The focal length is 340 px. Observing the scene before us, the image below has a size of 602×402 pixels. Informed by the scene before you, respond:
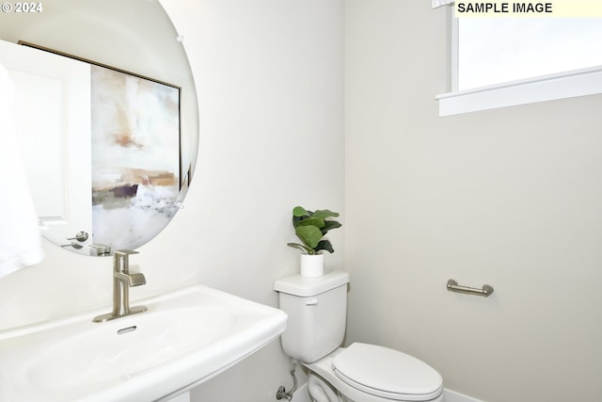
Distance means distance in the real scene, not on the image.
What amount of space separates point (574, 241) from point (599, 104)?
21.2 inches

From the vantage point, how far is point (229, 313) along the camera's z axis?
97 centimetres

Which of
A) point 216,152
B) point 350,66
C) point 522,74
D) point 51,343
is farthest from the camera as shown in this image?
point 350,66

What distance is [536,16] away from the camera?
1.49 m

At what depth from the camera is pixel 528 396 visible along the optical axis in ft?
4.74

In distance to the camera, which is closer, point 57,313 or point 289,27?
point 57,313

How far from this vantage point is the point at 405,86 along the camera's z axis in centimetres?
176

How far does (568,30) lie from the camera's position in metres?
1.44

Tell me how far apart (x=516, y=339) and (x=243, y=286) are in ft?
3.95

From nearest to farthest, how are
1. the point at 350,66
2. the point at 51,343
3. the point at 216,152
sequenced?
the point at 51,343 → the point at 216,152 → the point at 350,66

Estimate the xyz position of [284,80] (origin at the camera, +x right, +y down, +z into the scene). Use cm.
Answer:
(-8, -57, 159)

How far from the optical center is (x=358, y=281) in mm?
1961

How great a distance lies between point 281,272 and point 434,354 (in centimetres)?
88

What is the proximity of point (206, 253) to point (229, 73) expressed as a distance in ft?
2.31

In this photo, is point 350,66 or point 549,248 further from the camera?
point 350,66

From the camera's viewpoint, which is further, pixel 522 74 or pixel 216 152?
pixel 522 74

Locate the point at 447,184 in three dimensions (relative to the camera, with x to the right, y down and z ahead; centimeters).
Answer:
(71, -8, 164)

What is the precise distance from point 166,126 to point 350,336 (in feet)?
5.11

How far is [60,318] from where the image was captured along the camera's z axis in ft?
2.89

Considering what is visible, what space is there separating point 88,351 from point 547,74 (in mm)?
1831

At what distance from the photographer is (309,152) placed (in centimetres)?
174

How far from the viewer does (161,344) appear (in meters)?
0.95

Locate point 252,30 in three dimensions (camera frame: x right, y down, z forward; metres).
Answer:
(-0.21, -0.72, 1.43)
